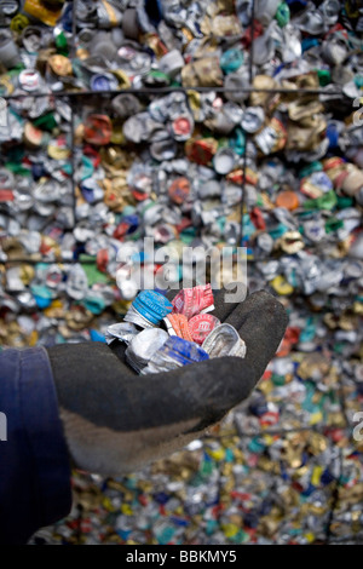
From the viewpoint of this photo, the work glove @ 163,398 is 0.395 m away.
